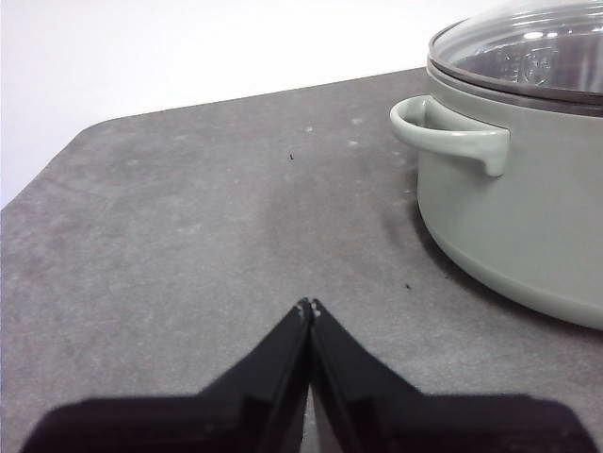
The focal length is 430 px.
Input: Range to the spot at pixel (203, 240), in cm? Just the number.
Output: 39.9
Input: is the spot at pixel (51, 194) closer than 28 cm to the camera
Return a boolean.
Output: false
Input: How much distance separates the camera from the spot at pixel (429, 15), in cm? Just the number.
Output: 73.8
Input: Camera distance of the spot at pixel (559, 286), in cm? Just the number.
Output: 22.6
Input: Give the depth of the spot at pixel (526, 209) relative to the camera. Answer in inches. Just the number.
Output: 8.6
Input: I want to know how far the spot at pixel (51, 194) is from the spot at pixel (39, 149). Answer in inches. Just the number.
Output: 11.6
